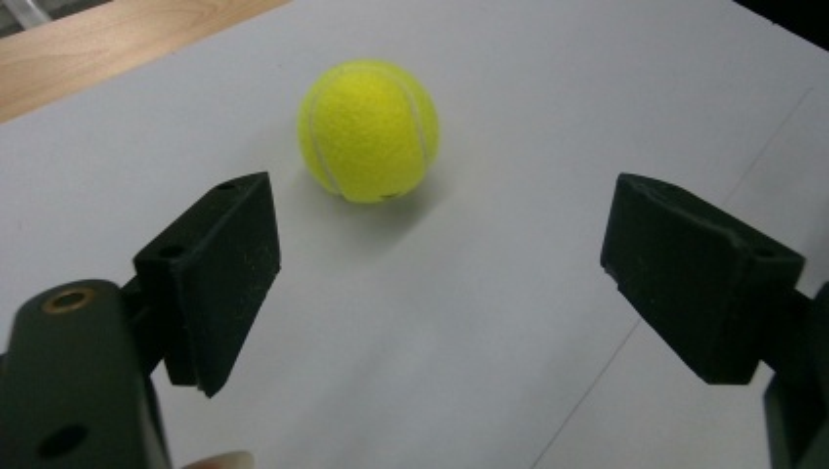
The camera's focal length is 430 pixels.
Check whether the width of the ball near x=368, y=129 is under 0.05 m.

Nope

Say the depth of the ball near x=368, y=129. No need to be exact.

17 cm

